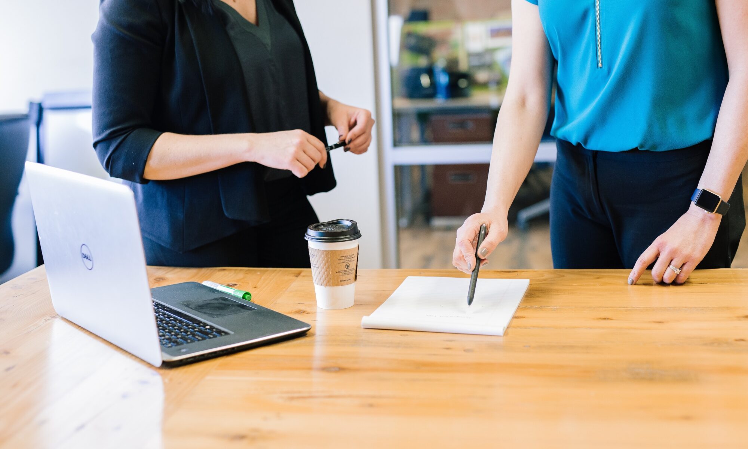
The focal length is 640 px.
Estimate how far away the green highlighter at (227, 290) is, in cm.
115.1
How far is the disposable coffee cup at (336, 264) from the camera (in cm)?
107.4
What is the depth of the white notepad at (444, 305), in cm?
105.7
